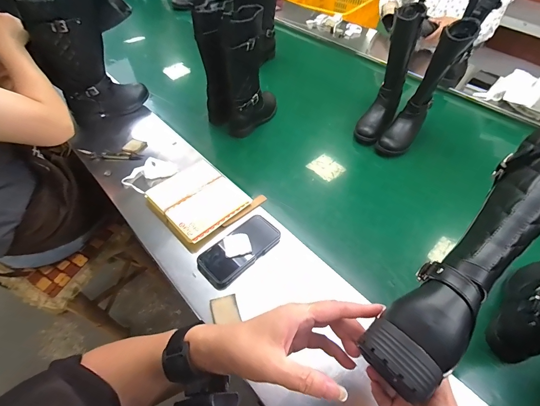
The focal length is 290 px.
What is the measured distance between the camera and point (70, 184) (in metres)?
0.780

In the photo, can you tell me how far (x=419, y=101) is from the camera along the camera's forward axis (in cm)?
78.4

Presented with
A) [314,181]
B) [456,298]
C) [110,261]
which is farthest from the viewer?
[110,261]

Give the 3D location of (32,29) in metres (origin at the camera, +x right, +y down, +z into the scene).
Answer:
(-0.549, -0.401, 0.675)

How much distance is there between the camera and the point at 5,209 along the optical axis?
64.2 centimetres

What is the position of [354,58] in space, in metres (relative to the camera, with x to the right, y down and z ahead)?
(0.398, -0.684, 1.379)

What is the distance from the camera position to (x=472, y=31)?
67.2cm

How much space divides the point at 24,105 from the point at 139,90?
38.4 cm

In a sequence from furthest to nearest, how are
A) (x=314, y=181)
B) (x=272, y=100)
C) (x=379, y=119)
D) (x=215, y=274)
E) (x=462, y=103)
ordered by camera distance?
(x=462, y=103) → (x=272, y=100) → (x=379, y=119) → (x=314, y=181) → (x=215, y=274)

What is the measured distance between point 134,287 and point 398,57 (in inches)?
53.15

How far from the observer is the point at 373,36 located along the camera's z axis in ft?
4.580

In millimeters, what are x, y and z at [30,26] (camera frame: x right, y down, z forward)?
(-550, -405, 670)

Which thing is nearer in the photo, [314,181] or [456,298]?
[456,298]

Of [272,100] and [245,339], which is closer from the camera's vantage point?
[245,339]

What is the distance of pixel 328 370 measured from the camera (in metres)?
0.616

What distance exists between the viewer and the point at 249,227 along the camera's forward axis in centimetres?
60.0

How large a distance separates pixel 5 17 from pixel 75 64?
0.472 ft

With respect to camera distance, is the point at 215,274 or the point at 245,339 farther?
the point at 215,274

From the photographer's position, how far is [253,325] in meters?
0.261

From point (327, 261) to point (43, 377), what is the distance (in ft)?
1.587

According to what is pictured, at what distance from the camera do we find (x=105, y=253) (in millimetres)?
861

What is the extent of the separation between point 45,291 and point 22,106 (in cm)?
50.3
